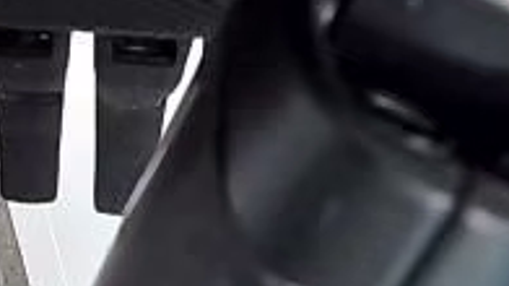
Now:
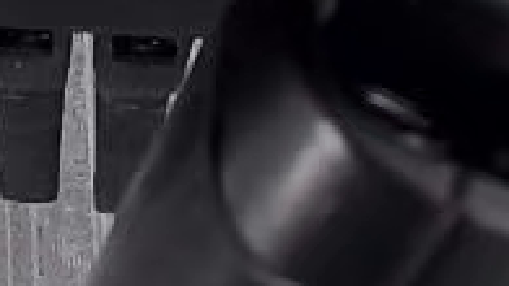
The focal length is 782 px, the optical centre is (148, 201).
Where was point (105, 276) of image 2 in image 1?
on the gripper
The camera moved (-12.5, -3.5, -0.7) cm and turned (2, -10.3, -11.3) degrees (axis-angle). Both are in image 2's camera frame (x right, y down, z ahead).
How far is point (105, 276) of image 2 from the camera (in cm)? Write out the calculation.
Match in image 1: it moves with the camera, so can't triangulate
Depth ≈ 6.0 cm
